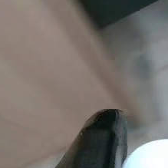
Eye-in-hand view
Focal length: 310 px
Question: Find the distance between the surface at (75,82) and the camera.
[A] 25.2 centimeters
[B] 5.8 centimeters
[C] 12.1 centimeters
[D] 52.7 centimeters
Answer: D

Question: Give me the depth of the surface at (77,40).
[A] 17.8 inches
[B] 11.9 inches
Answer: A

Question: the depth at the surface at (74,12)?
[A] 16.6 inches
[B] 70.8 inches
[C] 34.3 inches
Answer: A

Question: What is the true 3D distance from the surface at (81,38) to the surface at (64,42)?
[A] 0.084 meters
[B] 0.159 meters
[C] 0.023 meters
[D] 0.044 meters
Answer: C

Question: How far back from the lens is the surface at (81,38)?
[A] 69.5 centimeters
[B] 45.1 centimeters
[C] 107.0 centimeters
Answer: B

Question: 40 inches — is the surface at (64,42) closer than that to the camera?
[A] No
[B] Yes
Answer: B

